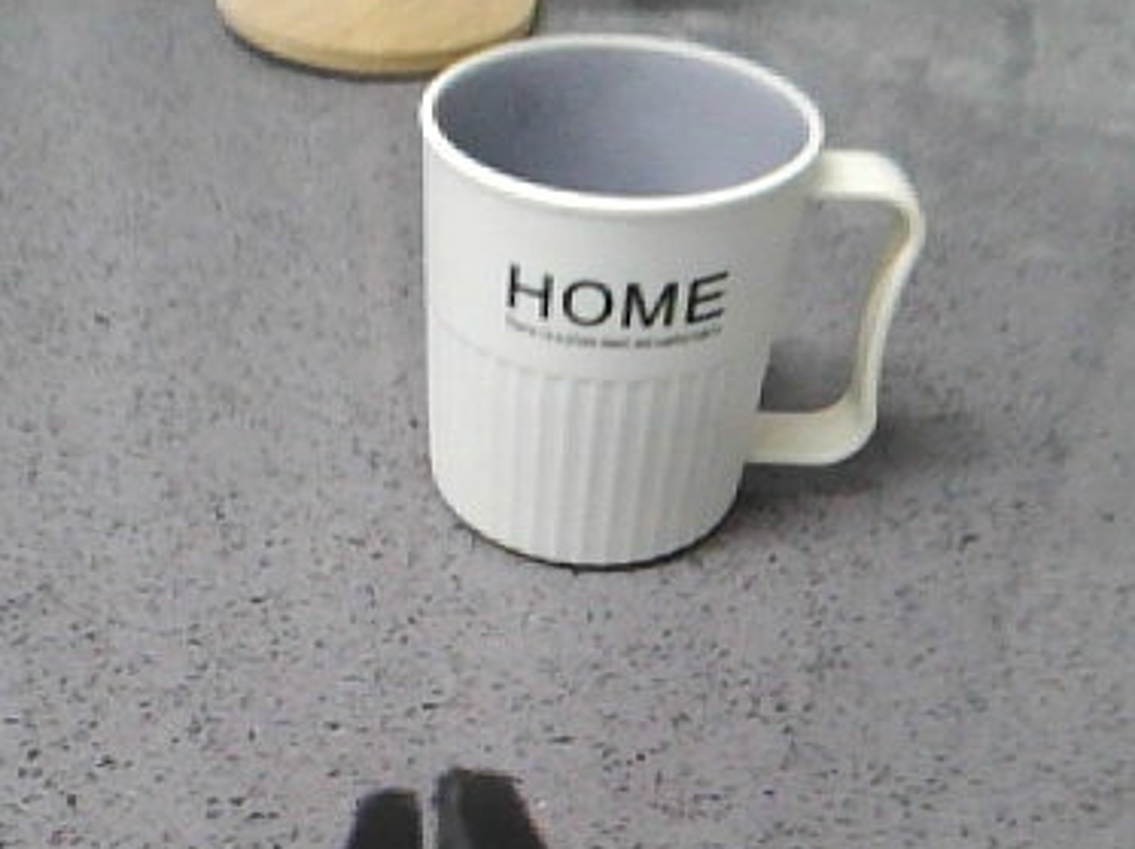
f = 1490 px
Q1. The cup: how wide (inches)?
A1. I'd estimate 4.1 inches.

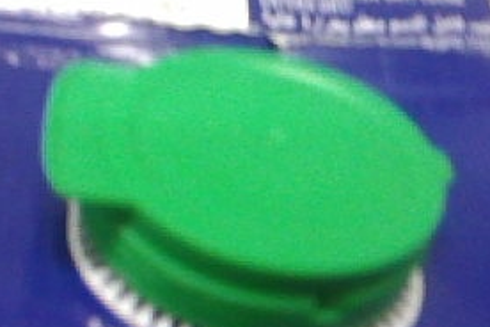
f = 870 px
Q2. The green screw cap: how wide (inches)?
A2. I'd estimate 1.2 inches.

